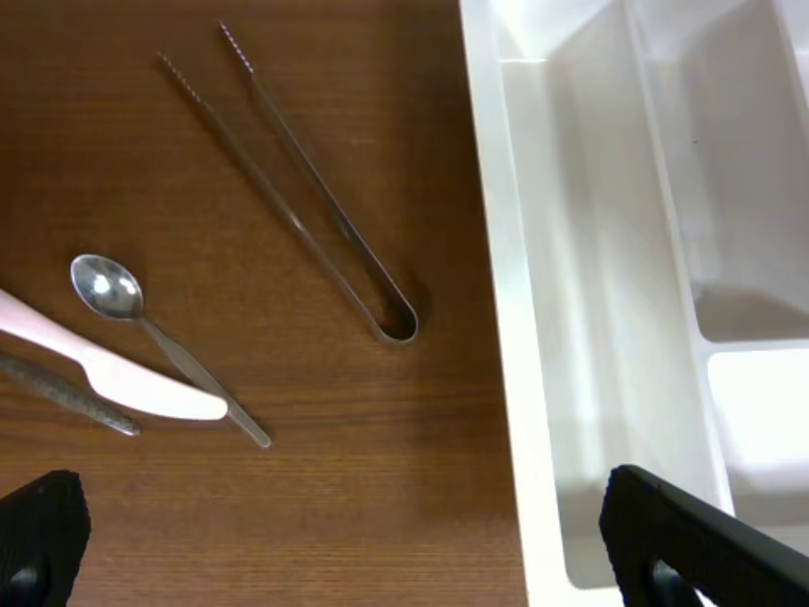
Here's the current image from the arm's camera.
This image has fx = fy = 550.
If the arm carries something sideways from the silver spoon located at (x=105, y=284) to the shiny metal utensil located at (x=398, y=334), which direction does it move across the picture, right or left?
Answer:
Right
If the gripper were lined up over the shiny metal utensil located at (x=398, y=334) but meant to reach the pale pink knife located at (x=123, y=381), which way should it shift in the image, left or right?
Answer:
Left
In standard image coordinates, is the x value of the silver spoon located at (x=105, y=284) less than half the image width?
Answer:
Yes
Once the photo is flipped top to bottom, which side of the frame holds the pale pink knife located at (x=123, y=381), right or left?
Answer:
Left
